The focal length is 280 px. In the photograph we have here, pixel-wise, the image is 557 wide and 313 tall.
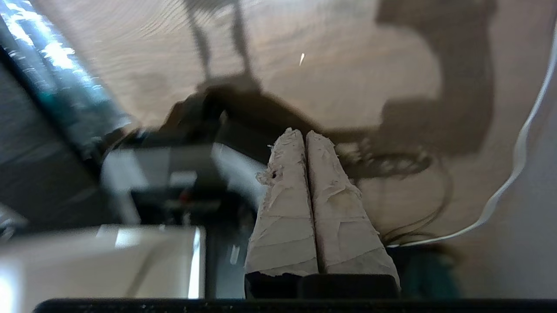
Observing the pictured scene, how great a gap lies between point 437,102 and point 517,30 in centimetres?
17.2

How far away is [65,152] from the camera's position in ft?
2.46

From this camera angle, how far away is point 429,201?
79.6 centimetres

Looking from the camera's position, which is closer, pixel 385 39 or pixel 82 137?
pixel 385 39

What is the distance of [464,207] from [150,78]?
91.4 cm

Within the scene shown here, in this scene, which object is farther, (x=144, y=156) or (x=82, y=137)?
(x=82, y=137)

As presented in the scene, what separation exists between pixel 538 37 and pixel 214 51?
614 millimetres

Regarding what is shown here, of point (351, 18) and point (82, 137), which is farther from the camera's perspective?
point (82, 137)

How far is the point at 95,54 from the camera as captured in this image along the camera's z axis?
67.2cm

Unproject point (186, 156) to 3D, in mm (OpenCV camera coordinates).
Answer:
(-179, -2, 532)

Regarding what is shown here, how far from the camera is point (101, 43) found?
0.65m

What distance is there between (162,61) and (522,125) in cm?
81.5

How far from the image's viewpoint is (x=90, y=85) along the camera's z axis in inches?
28.23

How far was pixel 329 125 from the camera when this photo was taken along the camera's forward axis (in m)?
0.69

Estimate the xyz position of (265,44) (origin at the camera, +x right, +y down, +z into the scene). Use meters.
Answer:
(-0.033, -0.239, 0.587)

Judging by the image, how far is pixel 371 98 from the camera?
2.036ft

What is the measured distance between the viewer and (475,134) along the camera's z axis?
628 mm

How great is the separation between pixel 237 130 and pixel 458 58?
454 millimetres

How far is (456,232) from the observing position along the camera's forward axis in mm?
868

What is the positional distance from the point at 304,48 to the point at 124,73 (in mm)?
455

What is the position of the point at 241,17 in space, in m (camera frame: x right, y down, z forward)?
(-0.079, -0.283, 0.560)
